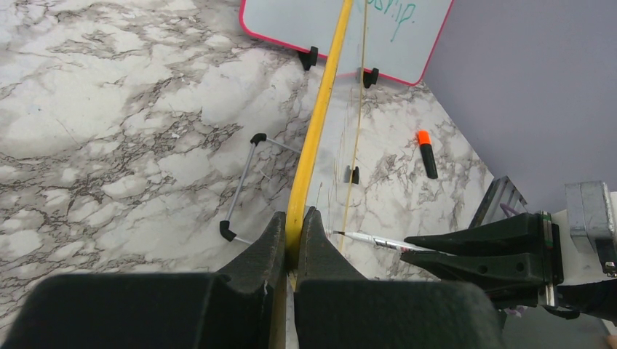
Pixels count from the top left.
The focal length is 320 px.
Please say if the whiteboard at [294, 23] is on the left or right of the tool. left
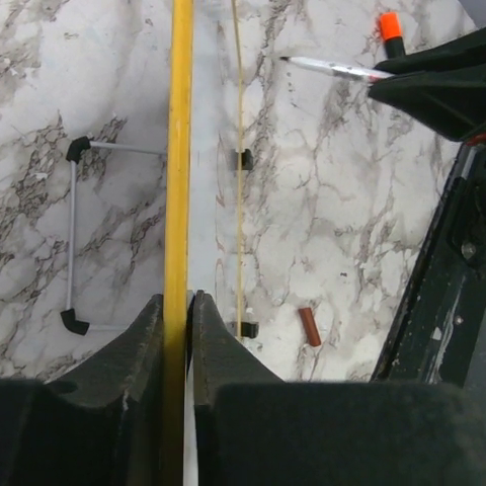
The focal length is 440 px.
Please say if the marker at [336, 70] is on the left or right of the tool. right
